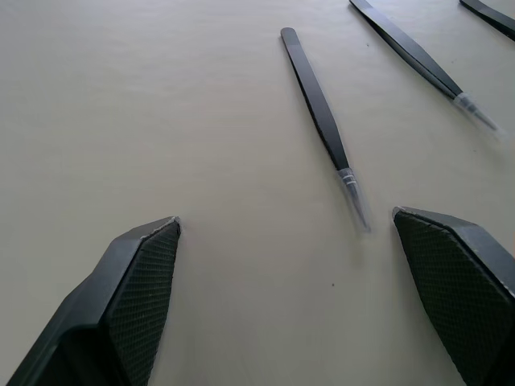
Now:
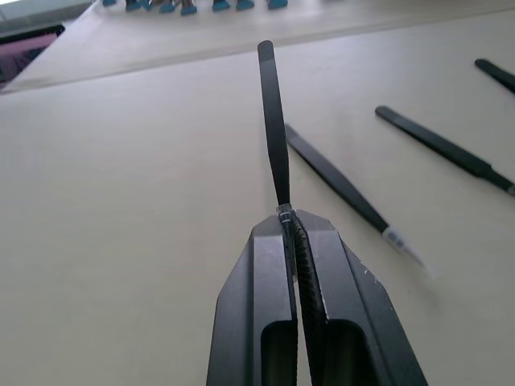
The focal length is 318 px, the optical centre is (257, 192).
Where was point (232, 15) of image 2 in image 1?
out of view
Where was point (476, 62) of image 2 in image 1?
out of view
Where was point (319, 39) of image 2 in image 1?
out of view
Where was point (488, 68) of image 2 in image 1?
out of view
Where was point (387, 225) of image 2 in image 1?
moved
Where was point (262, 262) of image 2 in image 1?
moved
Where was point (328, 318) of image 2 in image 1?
on the gripper
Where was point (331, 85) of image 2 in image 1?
out of view
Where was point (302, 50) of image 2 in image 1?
out of view
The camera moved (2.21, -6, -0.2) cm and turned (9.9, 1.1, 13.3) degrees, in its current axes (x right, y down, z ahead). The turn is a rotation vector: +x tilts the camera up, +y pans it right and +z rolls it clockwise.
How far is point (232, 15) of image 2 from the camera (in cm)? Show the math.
In image 1: out of view, so can't triangulate
Estimated depth ≈ 35.7 cm
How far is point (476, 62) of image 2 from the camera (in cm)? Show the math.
In image 1: out of view, so can't triangulate
Estimated depth ≈ 21.6 cm
